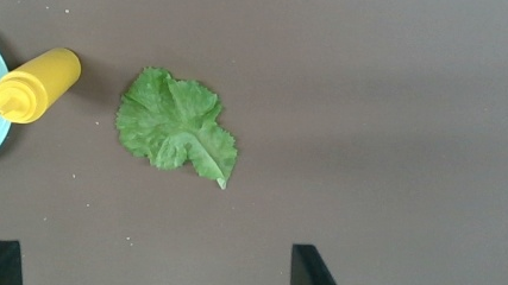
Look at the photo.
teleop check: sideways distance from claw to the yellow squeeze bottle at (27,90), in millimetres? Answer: Best guess: 126 mm left.
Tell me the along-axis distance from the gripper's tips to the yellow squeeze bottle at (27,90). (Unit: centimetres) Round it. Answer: 24 cm forward.
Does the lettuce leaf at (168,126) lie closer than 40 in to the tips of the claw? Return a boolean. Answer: true
